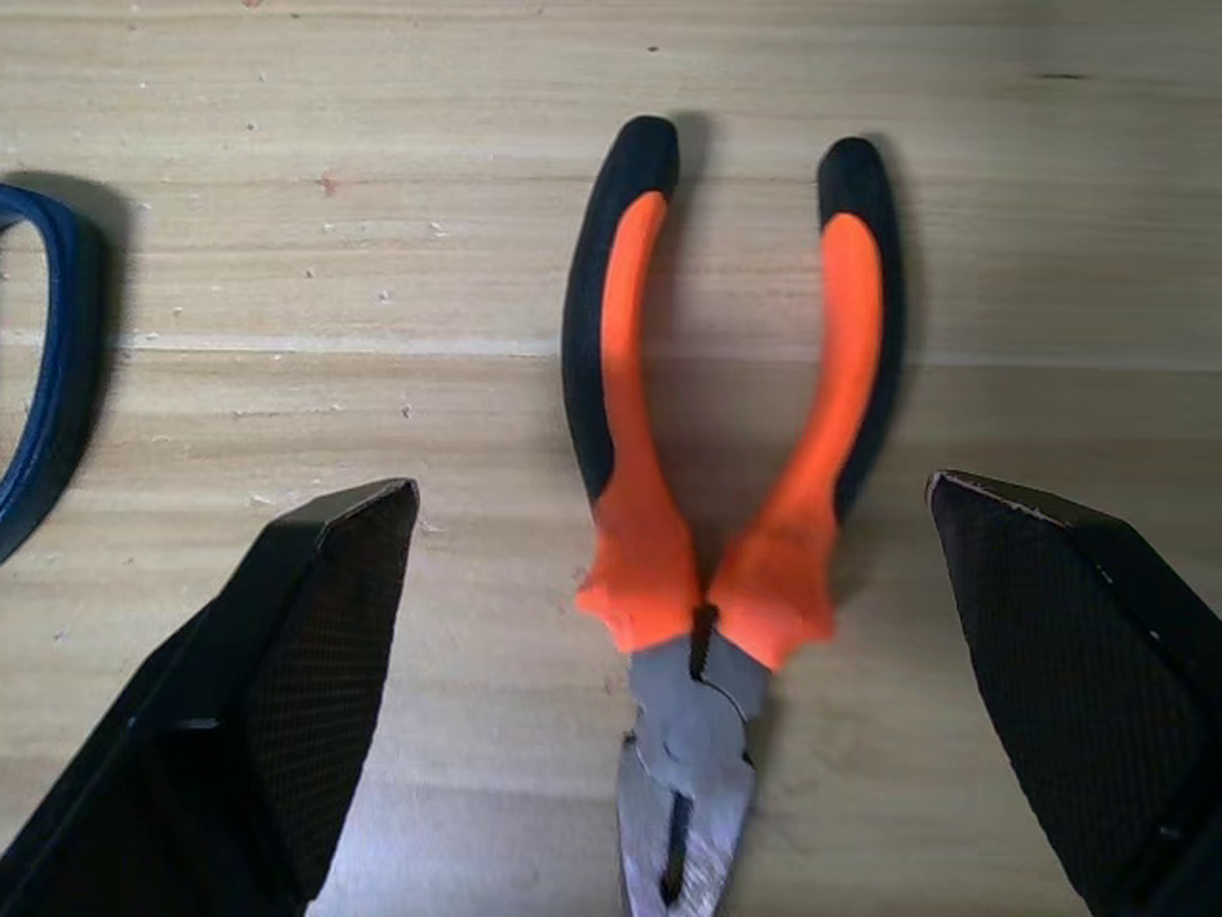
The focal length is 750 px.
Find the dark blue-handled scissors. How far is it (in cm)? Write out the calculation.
Position in the image: (52, 440)
Endpoints: (52, 199), (52, 507)
Apparent size = 507 - 199 = 308 px
Physical size: about 6.3 cm
Depth = focal length * physical size / apparent size = 750 * 6.3 / 308 = 15.3 cm
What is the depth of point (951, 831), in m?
0.127
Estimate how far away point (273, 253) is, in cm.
15.4
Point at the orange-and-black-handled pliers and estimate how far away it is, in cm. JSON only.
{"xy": [684, 763], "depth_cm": 12.5}
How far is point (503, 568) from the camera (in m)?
0.139
